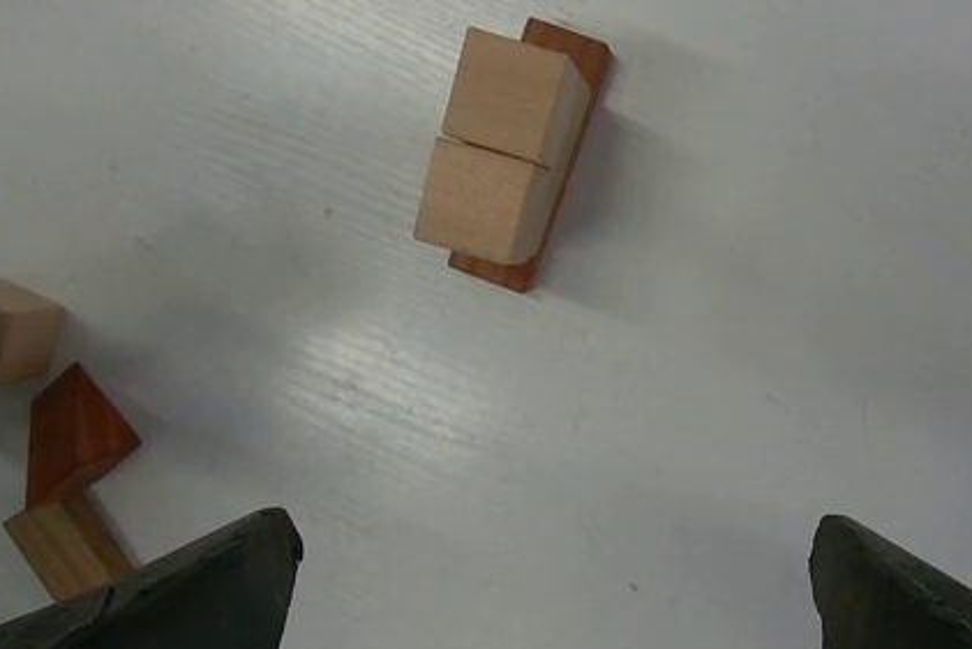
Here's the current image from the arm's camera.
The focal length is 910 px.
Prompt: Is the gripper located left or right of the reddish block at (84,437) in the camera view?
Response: right

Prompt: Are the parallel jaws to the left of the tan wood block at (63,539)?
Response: no

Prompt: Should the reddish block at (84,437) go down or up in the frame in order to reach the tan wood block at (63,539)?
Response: down

